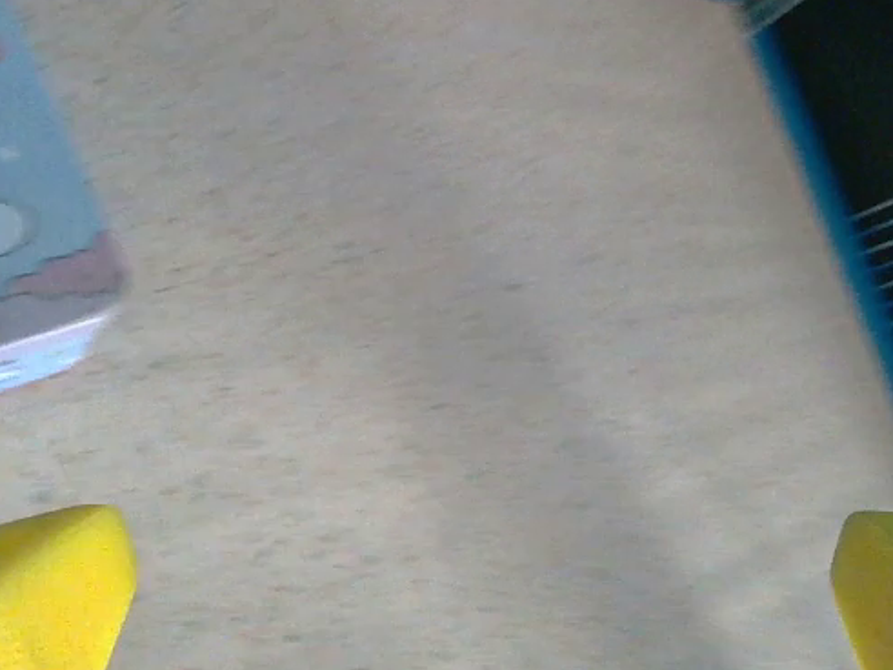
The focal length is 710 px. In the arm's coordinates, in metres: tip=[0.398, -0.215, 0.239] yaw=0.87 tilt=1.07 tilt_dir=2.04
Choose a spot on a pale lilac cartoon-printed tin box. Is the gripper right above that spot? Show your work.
Pale lilac cartoon-printed tin box: at (4, 259)
Where the gripper would land: (138, 602)
Offset right in the image ≈ -0.071 m
Offset up in the image ≈ 0.088 m
Image right, in the arm's axes = (cos(yaw), sin(yaw)) = (cos(0.87), sin(0.87)) = (0.645, 0.764)
Image up, in the arm's axes = (-sin(yaw), cos(yaw)) = (-0.764, 0.645)
Move = offset right · image right + offset up · image up = -0.071 · (0.645, 0.764) + 0.088 · (-0.764, 0.645) = (-0.113, 0.003) m
New position = tip + move = (0.398, -0.215) + (-0.113, 0.003) = (0.285, -0.212) m
Length of the move = √((-0.113)² + 0.003²) = 0.113 m
Lined up (within 0.02 m)? 0.113 ≥ 0.02, so no
